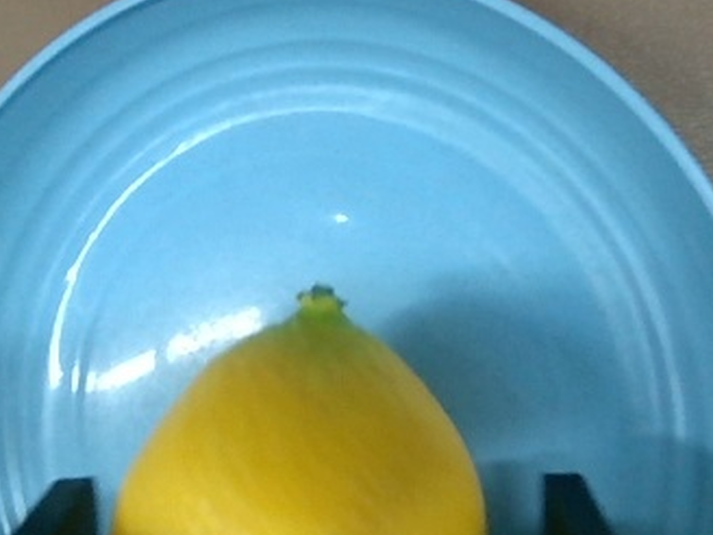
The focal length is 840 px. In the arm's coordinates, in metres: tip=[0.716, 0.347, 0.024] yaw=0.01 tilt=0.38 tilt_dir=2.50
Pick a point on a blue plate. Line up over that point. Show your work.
Blue plate: pixel (329, 140)
Where the gripper would land: (321, 494)
Gap right in the picture ≈ -0.004 m
Gap up in the picture ≈ 0.073 m
Picture right, in the arm's axes = (cos(yaw), sin(yaw)) = (cos(0.01), sin(0.01)) = (1.000, 0.010)
Picture up, in the arm's axes = (-sin(yaw), cos(yaw)) = (-0.010, 1.000)
Move = gap right × picture right + gap up × picture up = -0.004 × (1.000, 0.010) + 0.073 × (-0.010, 1.000) = (-0.005, 0.073) m
Target = tip + move = (0.716, 0.347) + (-0.005, 0.073) = (0.711, 0.420) m
Length of the move = √((-0.005)² + 0.073²) = 0.073 m
Already lined up (within 0.02 m)? 0.073 ≥ 0.02, so no
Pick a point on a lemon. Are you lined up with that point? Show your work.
Lemon: pixel (294, 514)
Where the gripper would land: (321, 494)
Gap right in the picture ≈ 0.014 m (measured parallel to the ground, though from here the point appears left of the landing spot)
Gap up in the picture ≈ 0.010 m (measured parallel to the ground, though from here the point appears below the landing spot)
Picture right, in the arm's axes = (cos(yaw), sin(yaw)) = (cos(0.01), sin(0.01)) = (1.000, 0.010)
Picture up, in the arm's axes = (-sin(yaw), cos(yaw)) = (-0.010, 1.000)
Move = gap right × picture right + gap up × picture up = 0.014 × (1.000, 0.010) + 0.010 × (-0.010, 1.000) = (0.014, 0.010) m
Target = tip + move = (0.716, 0.347) + (0.014, 0.010) = (0.730, 0.357) m
Length of the move = √(0.014² + 0.010²) = 0.017 m
Lined up (within 0.02 m)? 0.017 < 0.02, so yes
